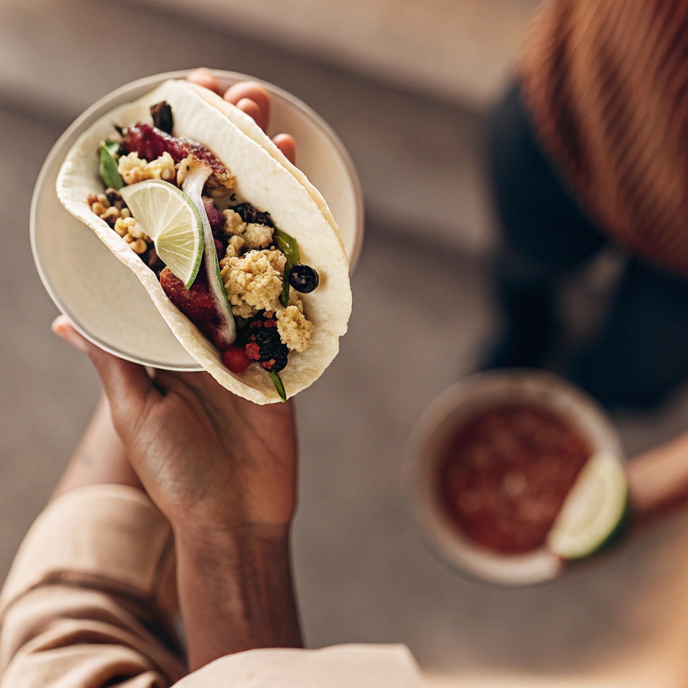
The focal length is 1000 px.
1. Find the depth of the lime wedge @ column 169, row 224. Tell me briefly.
0.461 m or so.
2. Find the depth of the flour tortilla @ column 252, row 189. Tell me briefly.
0.479 m or so.
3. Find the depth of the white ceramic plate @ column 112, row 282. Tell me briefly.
0.492 m or so.
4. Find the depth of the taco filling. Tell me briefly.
0.471 m or so.
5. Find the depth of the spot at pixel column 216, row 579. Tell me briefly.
0.496 m or so.
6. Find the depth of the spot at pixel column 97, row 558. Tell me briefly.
0.529 m or so.
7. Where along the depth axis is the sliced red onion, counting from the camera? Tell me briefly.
It's about 0.459 m away.
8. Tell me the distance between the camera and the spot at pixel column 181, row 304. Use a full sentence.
The camera is 0.472 m from the spot at pixel column 181, row 304.
